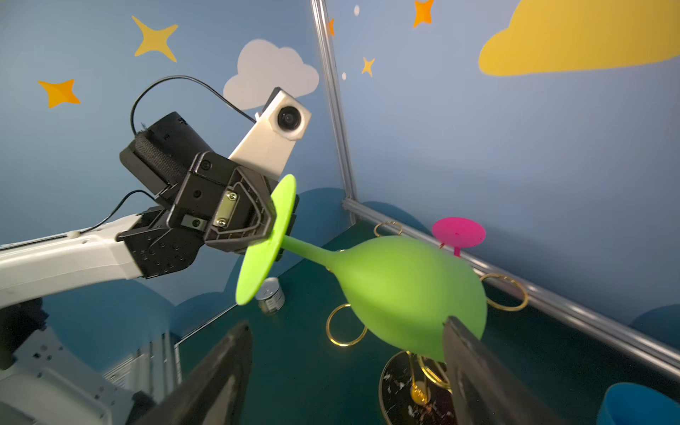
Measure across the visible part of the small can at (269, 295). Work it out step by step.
Actual span ≈ 7.2 cm
Edge pixels: (257, 300), (282, 291)
Apparent span = √((282 - 257)² + (300 - 291)²) = 27 px
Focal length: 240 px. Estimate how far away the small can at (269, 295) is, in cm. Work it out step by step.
Depth = focal length × actual span / apparent span = 240 × 7.2 / 27 = 64.0 cm
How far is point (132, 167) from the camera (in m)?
0.242
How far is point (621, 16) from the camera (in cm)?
31.8
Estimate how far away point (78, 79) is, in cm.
49.3
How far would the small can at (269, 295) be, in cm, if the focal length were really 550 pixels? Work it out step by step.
Depth = focal length × actual span / apparent span = 550 × 7.2 / 27 = 146.7 cm
